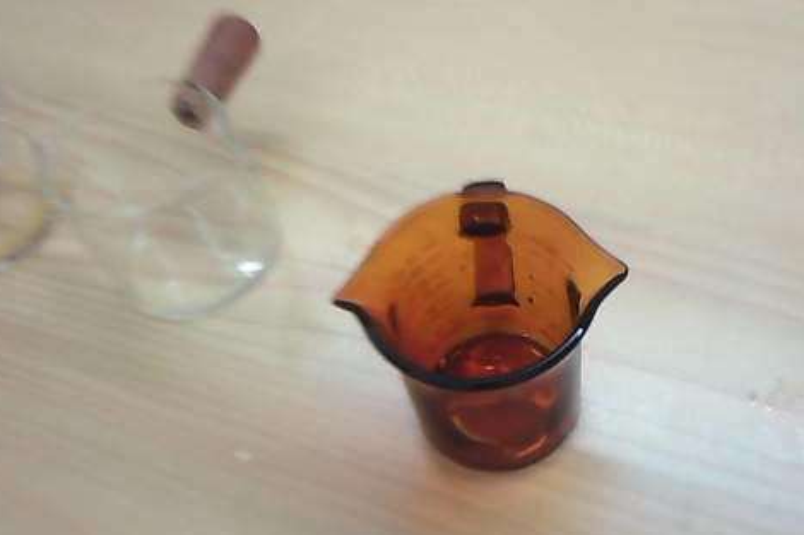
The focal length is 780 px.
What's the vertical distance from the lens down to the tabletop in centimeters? It's 21.5 cm up.
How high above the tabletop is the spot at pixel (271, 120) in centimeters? It's 0.0 cm up.
